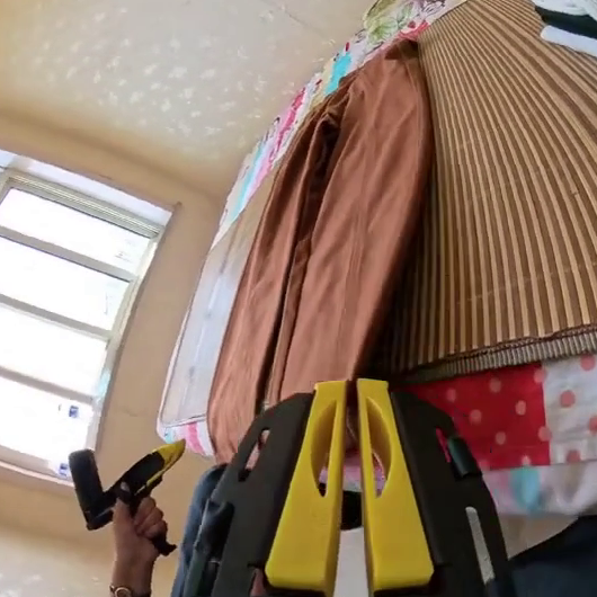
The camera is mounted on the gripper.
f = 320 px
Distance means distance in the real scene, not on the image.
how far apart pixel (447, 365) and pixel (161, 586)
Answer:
69.5 in.
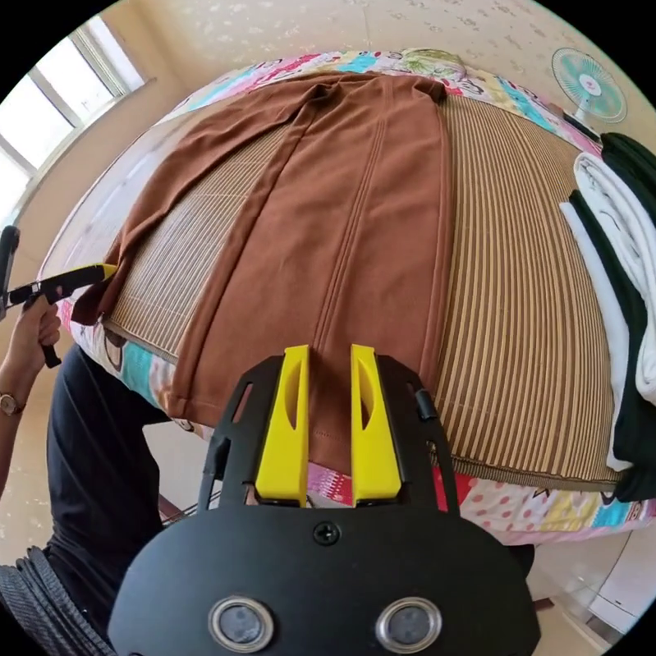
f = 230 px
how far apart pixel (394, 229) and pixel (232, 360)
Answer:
8.0 in.
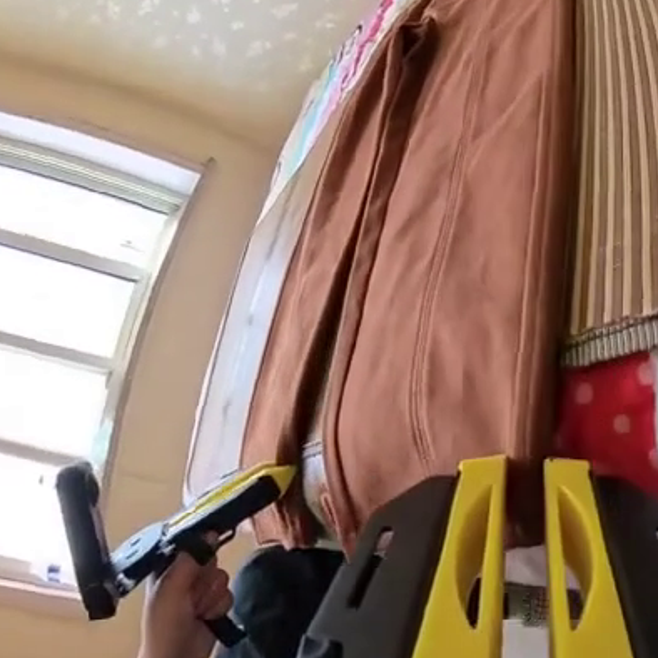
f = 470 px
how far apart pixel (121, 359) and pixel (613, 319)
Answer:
85.7 in.
